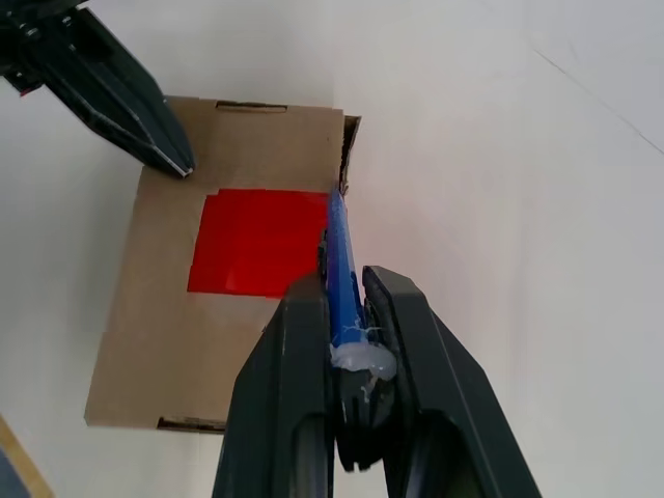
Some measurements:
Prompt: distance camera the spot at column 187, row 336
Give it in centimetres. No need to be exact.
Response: 15 cm

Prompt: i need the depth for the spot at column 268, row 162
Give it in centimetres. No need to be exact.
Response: 18 cm

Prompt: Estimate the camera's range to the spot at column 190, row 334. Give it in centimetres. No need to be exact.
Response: 15 cm

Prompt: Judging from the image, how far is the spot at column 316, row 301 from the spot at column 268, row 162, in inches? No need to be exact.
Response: 5 in

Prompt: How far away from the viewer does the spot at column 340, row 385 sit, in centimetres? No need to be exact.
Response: 6 cm

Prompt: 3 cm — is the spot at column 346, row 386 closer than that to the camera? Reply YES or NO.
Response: NO

